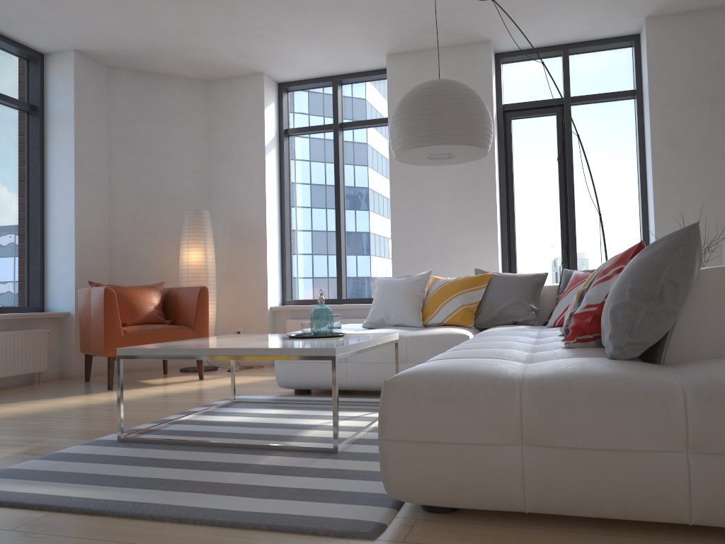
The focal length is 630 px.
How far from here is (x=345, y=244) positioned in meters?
6.61

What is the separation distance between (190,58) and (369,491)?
5.12m

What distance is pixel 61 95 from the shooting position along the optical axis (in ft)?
18.9

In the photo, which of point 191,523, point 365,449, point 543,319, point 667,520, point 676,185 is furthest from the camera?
point 676,185

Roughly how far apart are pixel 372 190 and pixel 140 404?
3.37 m

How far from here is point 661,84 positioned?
5.33 metres

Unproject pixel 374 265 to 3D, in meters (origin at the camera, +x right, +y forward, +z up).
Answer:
(0.13, 6.51, 0.07)

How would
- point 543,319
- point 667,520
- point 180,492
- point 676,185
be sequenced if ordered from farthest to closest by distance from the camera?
point 676,185 → point 543,319 → point 180,492 → point 667,520

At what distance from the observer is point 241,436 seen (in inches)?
117

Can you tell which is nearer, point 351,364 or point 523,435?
point 523,435

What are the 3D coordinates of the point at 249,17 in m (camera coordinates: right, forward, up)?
(-0.93, 5.20, 2.11)

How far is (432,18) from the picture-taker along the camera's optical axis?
5.30 metres

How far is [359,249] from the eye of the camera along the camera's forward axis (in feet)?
21.5

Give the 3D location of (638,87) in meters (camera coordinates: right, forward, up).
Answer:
(2.50, 5.70, 1.67)

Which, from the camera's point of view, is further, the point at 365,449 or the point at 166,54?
the point at 166,54

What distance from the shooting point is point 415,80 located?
19.6 ft

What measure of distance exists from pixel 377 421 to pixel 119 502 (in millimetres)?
1435

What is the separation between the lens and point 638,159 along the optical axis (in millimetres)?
5742

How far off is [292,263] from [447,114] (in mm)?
3716

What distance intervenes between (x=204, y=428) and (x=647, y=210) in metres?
4.38

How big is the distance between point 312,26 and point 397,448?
447 centimetres

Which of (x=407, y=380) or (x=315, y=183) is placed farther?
(x=315, y=183)

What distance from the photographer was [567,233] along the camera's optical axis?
5.94 metres
